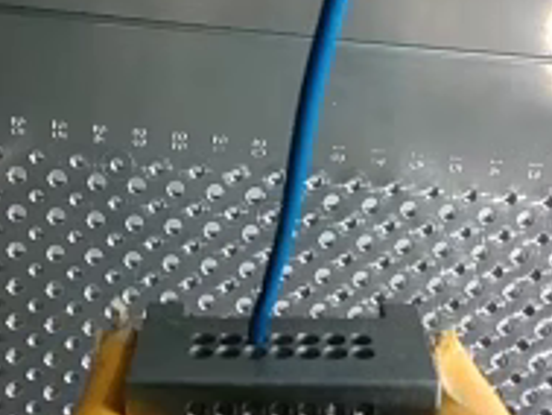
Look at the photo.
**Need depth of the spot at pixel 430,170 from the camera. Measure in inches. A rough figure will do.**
18 inches

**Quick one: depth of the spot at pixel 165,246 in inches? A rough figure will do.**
18 inches

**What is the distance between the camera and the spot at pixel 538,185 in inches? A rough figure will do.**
18 inches

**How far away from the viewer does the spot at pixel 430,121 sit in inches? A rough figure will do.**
17 inches

